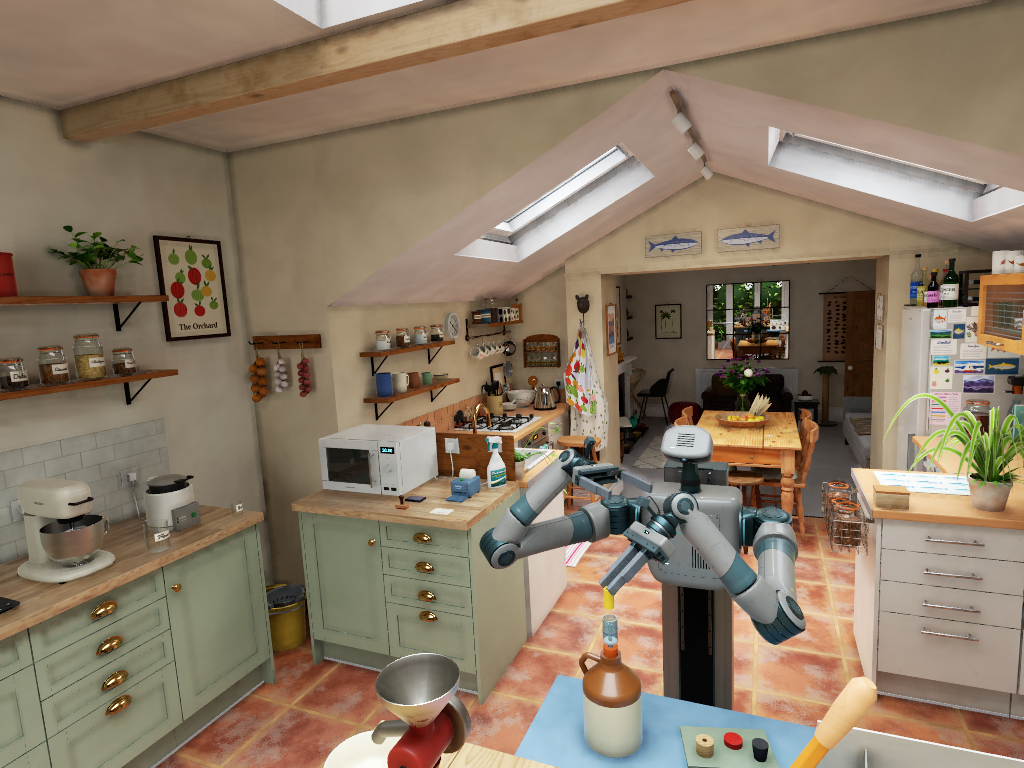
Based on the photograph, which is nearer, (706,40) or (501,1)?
(501,1)

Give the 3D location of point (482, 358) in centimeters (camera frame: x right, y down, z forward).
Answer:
(-24.3, -21.0, 492.4)

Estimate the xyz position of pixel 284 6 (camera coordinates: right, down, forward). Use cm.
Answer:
(-70.2, -116.4, 184.4)

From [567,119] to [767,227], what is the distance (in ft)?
8.177

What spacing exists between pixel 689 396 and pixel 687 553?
750.2 cm

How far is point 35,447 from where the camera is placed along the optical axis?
255.5 centimetres

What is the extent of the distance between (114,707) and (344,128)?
2766 millimetres

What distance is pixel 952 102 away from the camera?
2132mm

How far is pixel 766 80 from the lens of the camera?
7.697ft

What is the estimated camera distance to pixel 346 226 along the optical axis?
126.13 inches

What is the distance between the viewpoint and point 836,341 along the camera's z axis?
8169 mm

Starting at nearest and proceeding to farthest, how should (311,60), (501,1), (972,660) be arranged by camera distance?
(501,1)
(311,60)
(972,660)

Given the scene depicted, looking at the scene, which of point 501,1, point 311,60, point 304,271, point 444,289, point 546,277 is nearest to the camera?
point 501,1

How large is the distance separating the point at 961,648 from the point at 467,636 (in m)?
2.125

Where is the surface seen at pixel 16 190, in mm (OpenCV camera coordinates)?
(-2061, -805, 2487)

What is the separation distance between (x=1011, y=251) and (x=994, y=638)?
6.377ft

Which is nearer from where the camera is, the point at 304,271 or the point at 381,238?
the point at 381,238

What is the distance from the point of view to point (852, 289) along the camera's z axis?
315.45 inches

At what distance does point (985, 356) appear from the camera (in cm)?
355.4

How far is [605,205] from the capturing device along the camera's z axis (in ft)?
13.622

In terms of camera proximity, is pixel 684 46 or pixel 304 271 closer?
pixel 684 46

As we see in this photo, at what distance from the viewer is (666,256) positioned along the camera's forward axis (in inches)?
190.42

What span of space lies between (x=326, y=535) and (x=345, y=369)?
96.4 centimetres
